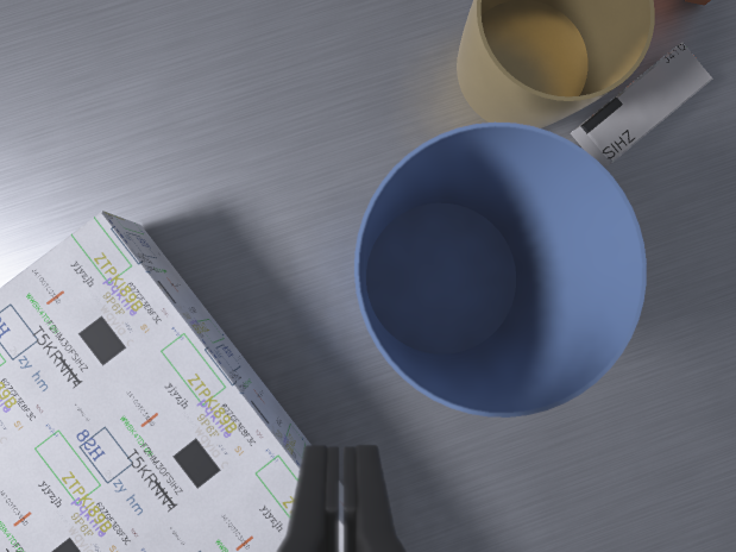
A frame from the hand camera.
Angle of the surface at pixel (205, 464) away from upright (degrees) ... 90
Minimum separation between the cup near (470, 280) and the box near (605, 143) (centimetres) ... 5.1
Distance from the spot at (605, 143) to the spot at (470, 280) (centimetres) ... 8.1
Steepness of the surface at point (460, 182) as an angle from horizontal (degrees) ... 85
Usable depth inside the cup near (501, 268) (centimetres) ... 9.3
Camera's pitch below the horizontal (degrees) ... 86
